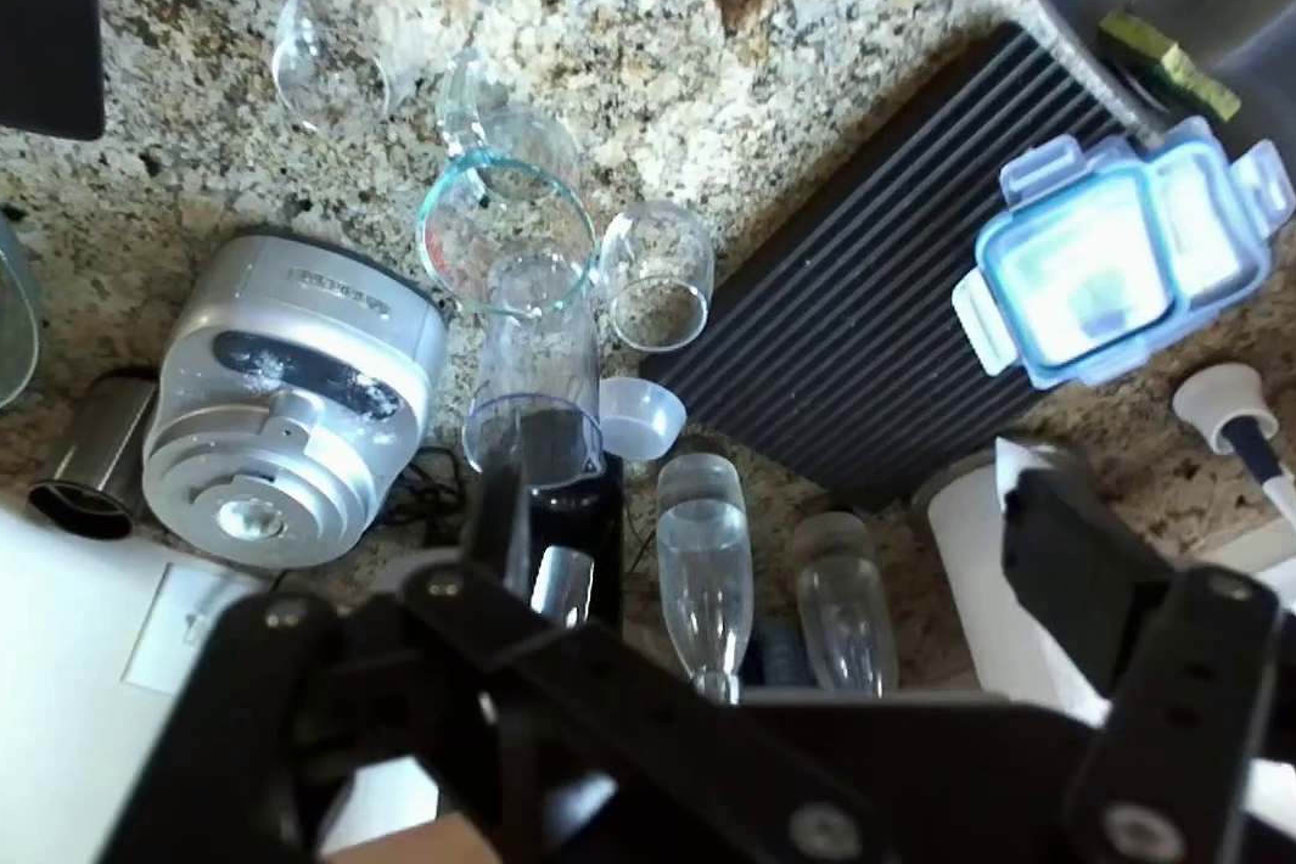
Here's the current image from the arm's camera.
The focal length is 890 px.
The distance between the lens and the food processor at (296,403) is sixty-six centimetres.
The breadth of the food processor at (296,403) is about twenty centimetres.
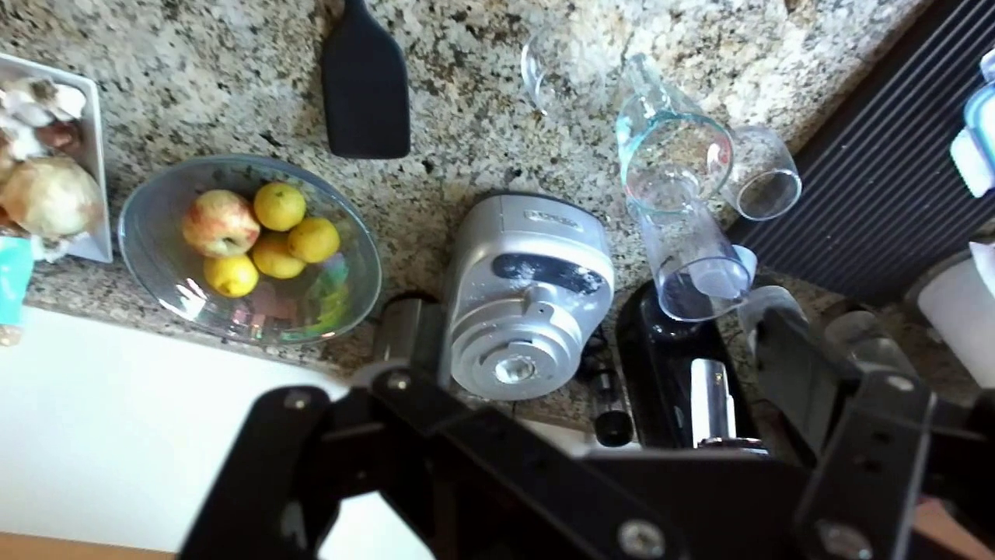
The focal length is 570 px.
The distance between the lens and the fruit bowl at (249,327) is seventy-three centimetres.
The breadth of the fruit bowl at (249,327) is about twenty-nine centimetres.
